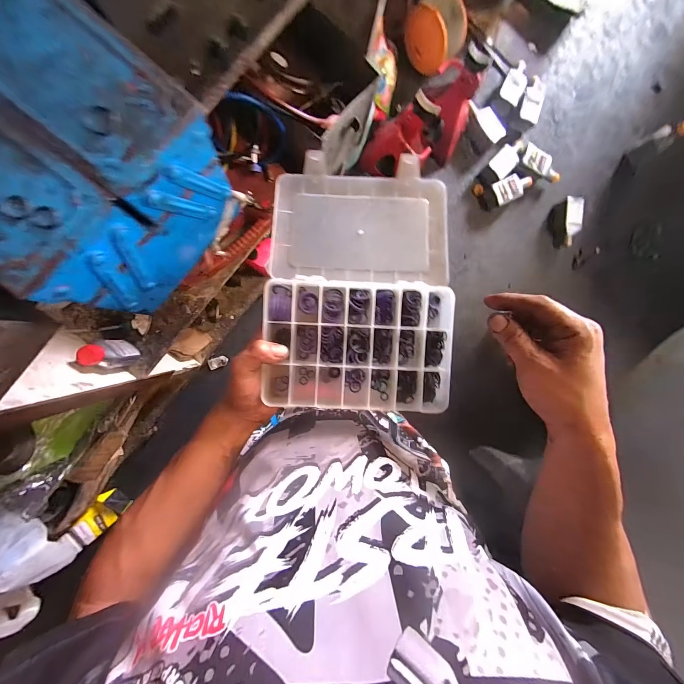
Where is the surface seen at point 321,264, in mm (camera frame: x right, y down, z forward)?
(-24, -89, 338)

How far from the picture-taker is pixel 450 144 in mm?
1224

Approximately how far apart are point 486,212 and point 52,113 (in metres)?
1.505

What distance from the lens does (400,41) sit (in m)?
1.236

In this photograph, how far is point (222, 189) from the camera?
0.911ft

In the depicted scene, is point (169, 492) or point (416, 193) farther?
point (416, 193)

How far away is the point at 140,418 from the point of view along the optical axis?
3.805 ft

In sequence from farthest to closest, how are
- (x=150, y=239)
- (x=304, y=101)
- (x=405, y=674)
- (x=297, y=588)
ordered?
(x=304, y=101) → (x=150, y=239) → (x=297, y=588) → (x=405, y=674)

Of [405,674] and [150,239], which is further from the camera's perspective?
[150,239]

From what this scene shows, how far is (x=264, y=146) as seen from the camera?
703 mm

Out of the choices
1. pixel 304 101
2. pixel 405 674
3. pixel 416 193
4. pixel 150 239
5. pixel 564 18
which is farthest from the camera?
pixel 564 18

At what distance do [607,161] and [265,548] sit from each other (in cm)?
194.2

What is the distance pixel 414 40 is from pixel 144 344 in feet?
5.073

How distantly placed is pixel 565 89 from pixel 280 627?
202.3 cm

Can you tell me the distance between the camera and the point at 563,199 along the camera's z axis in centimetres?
132.8

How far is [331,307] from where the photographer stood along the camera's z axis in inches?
13.24

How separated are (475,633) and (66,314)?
1.002 metres

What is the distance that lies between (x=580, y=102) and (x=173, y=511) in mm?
2045

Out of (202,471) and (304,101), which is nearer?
(202,471)

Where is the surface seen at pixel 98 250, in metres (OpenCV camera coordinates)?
(-0.166, -0.063, 0.203)

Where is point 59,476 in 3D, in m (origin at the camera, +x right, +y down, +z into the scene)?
(-0.651, 0.309, 0.685)

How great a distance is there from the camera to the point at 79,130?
7.10 inches

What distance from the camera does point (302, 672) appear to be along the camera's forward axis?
0.461 ft
